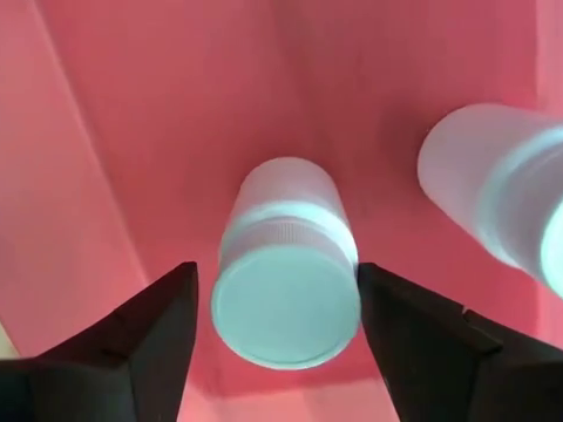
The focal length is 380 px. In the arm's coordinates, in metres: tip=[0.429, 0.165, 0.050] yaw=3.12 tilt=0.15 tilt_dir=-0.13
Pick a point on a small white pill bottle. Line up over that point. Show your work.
Small white pill bottle: pixel (284, 269)
Where the gripper would land: (283, 275)
Offset right in the image ≈ 0.002 m
Offset up in the image ≈ 0.013 m
Image right, in the arm's axes = (cos(yaw), sin(yaw)) = (cos(3.12), sin(3.12)) = (-1.000, 0.022)
Image up, in the arm's axes = (-sin(yaw), cos(yaw)) = (-0.022, -1.000)
Move = offset right · image right + offset up · image up = 0.002 · (-1.000, 0.022) + 0.013 · (-0.022, -1.000) = (-0.002, -0.013) m
New position = tip + move = (0.429, 0.165) + (-0.002, -0.013) = (0.427, 0.152) m
Length of the move = √((-0.002)² + (-0.013)²) = 0.013 m
Lined up before moving (within 0.02 m)? 0.013 < 0.02, so yes
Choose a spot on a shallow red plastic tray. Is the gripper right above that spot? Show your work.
Shallow red plastic tray: pixel (135, 106)
Where the gripper would land: (283, 275)
Offset right in the image ≈ -0.061 m
Offset up in the image ≈ 0.043 m
Image right, in the arm's axes = (cos(yaw), sin(yaw)) = (cos(3.12), sin(3.12)) = (-1.000, 0.022)
Image up, in the arm's axes = (-sin(yaw), cos(yaw)) = (-0.022, -1.000)
Move = offset right · image right + offset up · image up = -0.061 · (-1.000, 0.022) + 0.043 · (-0.022, -1.000) = (0.060, -0.044) m
New position = tip + move = (0.429, 0.165) + (0.060, -0.044) = (0.489, 0.121) m
Length of the move = √(0.060² + (-0.044)²) = 0.074 m
Lined up (within 0.02 m)? 0.074 ≥ 0.02, so no
